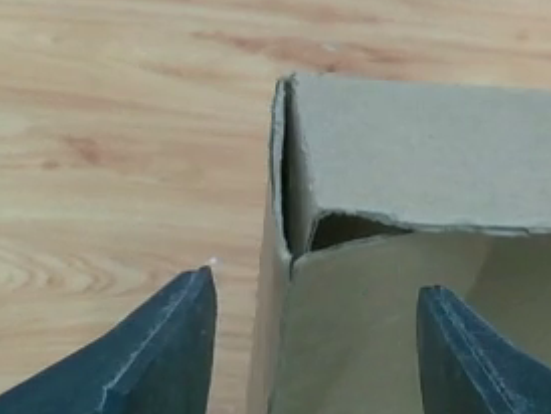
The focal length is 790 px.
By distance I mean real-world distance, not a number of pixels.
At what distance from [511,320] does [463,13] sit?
1.300 ft

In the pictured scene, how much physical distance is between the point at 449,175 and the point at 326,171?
0.03 meters

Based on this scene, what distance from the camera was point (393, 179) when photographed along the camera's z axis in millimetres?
162

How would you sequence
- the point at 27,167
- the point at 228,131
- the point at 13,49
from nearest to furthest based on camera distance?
the point at 27,167 < the point at 228,131 < the point at 13,49

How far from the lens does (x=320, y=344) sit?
0.17 meters

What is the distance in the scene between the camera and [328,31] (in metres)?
0.51

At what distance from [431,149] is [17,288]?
0.795ft

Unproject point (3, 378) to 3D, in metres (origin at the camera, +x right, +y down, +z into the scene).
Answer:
(-0.111, 0.070, 0.328)

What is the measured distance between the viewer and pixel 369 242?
6.07 inches

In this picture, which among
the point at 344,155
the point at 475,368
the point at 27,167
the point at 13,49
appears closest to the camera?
the point at 475,368

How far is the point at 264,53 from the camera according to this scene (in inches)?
19.21

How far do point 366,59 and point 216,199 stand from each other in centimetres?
15.5

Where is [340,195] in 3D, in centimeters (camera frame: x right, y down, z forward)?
(1.3, -0.2, 15.5)

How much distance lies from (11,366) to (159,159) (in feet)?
0.44

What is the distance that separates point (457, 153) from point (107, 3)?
15.12 inches

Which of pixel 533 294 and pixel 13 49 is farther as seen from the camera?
pixel 13 49

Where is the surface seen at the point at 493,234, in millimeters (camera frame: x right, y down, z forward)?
(44, 5, 156)

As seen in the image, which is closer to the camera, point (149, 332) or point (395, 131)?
point (149, 332)

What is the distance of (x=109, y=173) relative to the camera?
40.9cm

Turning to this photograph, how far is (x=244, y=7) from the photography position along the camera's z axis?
519 mm

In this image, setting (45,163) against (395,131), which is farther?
(45,163)

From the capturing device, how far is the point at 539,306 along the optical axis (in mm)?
183

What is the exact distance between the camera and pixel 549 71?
50.5cm
